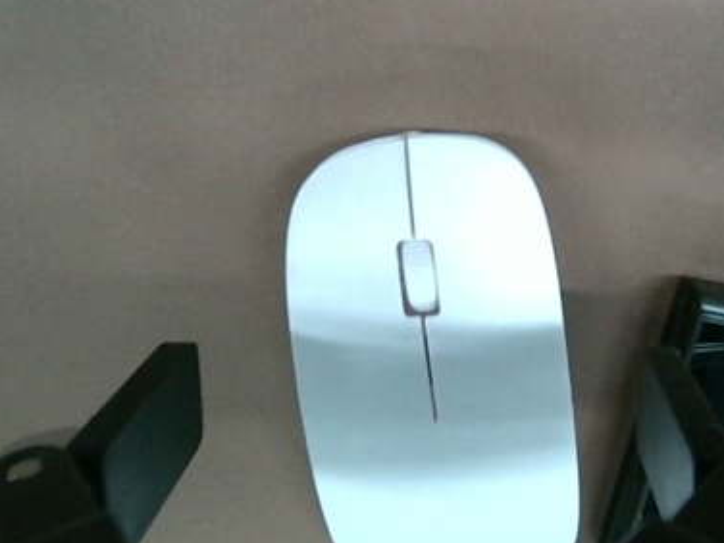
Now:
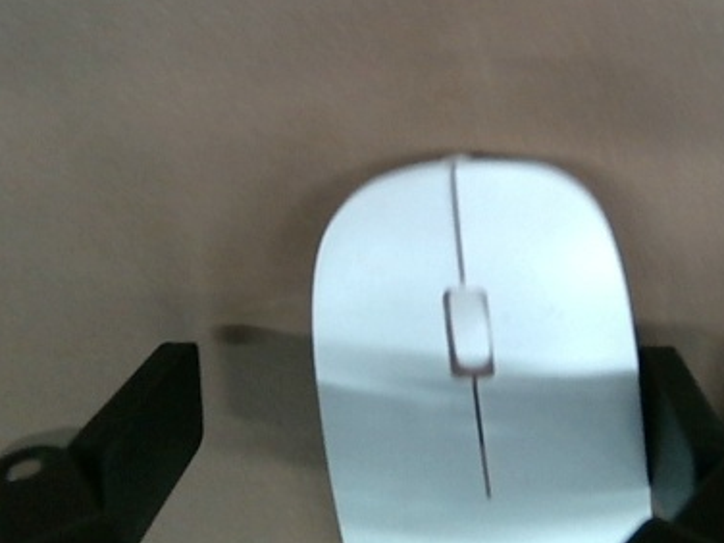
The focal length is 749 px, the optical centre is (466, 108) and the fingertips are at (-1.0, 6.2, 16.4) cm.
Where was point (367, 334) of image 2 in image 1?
[333, 285]
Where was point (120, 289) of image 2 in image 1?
[120, 269]
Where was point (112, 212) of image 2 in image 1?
[113, 201]
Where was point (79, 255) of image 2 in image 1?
[84, 240]
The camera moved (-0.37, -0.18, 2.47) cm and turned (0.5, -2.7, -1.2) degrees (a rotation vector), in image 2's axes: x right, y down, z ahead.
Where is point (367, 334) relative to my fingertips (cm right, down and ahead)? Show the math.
In image 1: (333, 285)
Lens distortion: small
Corrected for the turn = (333, 285) rotated by (-0.5, 2.7, 1.2) degrees = (365, 288)
Parallax in y = 288 − 334 = -46 px
Pixels from centre = 288 − 108 = 180 px
Depth = (focal length × move down − pixels from centre × move ahead) / parallax = (749 × (-0.18) − 180 × 2.47) / (-46) = (-134.82 − 444.6) / (-46) = -579.42 / (-46) = 12.6 cm
Right of the camera = (x − centre x) × depth / focal length = (367 − 466) × 12.6 / 749 = -1.7 cm
Down from the camera = (y − centre y) × depth / focal length = (334 − 108) × 12.6 / 749 = 3.8 cm
From the fingertips = (right, down, depth) − fingertips = (-1.7, 3.8, 12.6) − (-1.0, 6.2, 16.4) = (-0.7, -2.4, -3.8) cm
Would the fingertips close on that exact spot? no
